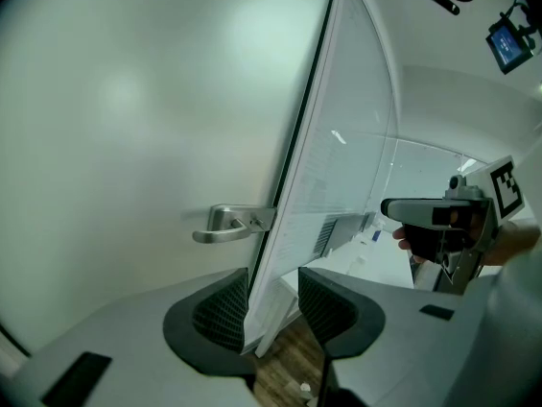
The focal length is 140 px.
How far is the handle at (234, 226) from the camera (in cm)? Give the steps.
True size ≈ 7.7 cm
Edges: (234, 205), (234, 240)
Size in pixels = 240 − 205 = 35 px
Depth = focal length × true size / size in pixels = 140 × 7.7 / 35 = 30.8 cm
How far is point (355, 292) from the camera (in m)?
0.06
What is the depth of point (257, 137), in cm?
30.7
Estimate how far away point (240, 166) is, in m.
0.31
